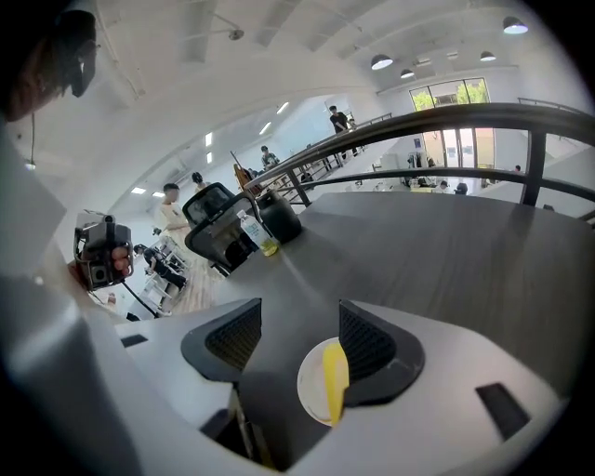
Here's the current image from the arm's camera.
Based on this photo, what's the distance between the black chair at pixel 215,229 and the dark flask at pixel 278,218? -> 47.4 cm
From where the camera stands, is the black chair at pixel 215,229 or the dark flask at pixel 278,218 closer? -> the dark flask
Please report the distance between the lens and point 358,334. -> 6.8 cm
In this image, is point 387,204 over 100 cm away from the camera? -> no
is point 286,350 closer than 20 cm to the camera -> no
